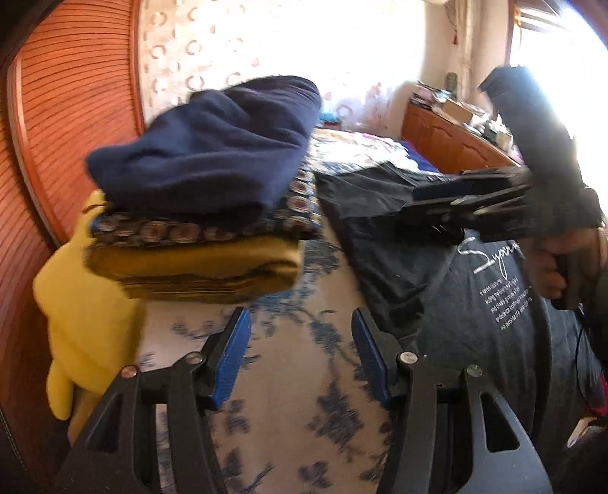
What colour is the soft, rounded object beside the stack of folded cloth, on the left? Yellow
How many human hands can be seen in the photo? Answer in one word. One
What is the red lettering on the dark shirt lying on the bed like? The lettering is white, not red.
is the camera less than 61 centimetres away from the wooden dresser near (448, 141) no
